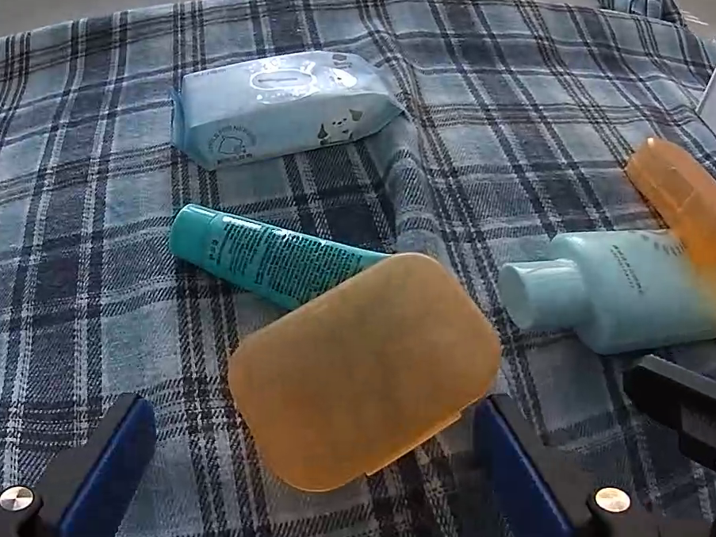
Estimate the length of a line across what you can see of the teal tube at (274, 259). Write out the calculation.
Actual size ≈ 2.1 cm
Edge pixels: (264, 299), (282, 229)
Size in pixels = √((282 − 264)² + (299 − 229)²) = 72 px
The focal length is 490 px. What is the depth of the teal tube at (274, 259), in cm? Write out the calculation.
Depth = focal length × actual size / size in pixels = 490 × 2.1 / 72 = 14.3 cm
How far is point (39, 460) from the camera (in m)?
0.11
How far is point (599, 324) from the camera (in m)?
0.12
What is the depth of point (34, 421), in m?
0.12
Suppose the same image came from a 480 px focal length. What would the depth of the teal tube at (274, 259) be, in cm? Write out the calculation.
Depth = focal length × actual size / size in pixels = 480 × 2.1 / 72 = 14.0 cm
